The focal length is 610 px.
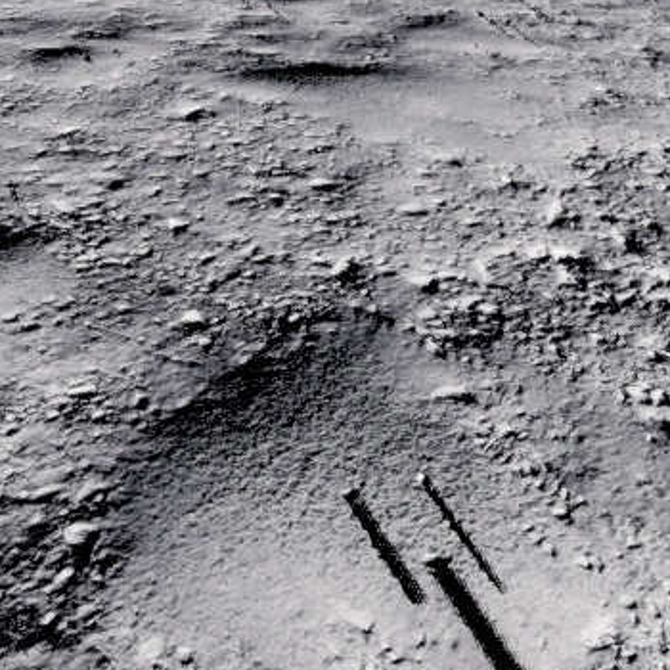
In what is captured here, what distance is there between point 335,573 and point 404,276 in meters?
1.07

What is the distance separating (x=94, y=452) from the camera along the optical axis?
4.13 feet

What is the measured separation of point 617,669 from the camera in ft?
3.56

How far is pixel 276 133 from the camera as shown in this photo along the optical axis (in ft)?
8.95

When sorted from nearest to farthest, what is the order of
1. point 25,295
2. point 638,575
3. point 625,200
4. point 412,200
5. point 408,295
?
point 638,575 < point 25,295 < point 408,295 < point 412,200 < point 625,200

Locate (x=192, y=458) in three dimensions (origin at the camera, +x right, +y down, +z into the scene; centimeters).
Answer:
(-32, 27, 129)

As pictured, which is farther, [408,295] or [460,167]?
[460,167]

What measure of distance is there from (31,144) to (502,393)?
2.02m

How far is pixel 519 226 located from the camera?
233cm

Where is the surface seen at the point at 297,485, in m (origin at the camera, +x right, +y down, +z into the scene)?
(-0.09, 0.32, 1.28)

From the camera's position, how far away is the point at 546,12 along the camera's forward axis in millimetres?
5597

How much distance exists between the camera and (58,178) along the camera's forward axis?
7.14ft

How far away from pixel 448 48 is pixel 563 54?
0.78 metres

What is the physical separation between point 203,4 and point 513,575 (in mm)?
4491

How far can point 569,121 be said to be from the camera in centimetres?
327

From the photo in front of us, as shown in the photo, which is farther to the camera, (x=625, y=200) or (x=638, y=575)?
(x=625, y=200)

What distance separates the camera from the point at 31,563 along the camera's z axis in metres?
1.04

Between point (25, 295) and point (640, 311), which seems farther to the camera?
point (640, 311)

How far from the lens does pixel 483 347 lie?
1753mm

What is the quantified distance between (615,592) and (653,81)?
3.73m

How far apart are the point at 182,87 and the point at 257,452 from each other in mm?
2334

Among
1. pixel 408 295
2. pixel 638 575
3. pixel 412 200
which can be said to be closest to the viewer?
pixel 638 575

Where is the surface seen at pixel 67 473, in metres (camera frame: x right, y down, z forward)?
(-0.57, 0.29, 1.21)
